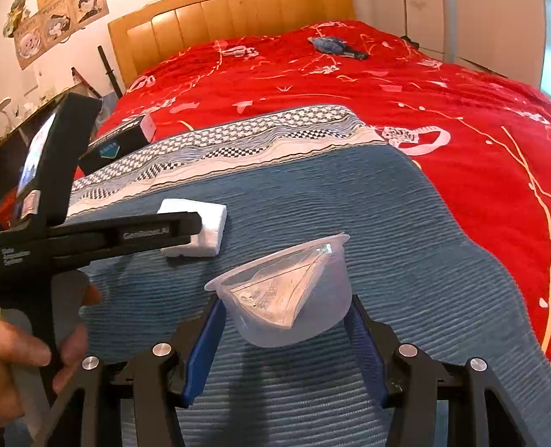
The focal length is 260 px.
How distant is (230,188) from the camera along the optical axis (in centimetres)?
28.4

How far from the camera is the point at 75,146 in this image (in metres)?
0.103

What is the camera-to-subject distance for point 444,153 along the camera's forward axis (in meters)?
0.288

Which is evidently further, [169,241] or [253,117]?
[253,117]

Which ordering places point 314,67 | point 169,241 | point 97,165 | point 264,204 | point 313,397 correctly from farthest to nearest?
point 314,67, point 97,165, point 264,204, point 169,241, point 313,397

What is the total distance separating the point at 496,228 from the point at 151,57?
187.0 centimetres

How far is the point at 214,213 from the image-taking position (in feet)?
0.725

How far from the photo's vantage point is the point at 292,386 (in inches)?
4.71

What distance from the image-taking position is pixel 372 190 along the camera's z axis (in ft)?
0.796

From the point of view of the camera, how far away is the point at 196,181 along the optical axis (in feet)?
1.012

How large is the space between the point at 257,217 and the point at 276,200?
2.8cm

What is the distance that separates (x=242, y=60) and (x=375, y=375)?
140.7cm

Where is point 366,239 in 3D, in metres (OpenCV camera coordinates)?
(0.074, 0.013, 0.199)

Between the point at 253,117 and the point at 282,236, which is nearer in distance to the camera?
the point at 282,236

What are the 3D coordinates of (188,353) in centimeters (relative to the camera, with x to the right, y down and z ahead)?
(-2.8, 4.1, 7.1)

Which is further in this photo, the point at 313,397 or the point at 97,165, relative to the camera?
the point at 97,165

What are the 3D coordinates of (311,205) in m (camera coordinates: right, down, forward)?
(0.034, -0.017, 0.239)

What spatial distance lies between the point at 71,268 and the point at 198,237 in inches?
4.58

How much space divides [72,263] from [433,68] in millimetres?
1156

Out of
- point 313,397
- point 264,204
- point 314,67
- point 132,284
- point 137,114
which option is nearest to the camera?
point 313,397

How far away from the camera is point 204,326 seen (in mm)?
85

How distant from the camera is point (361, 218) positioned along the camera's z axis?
0.711ft

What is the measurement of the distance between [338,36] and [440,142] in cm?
114.2
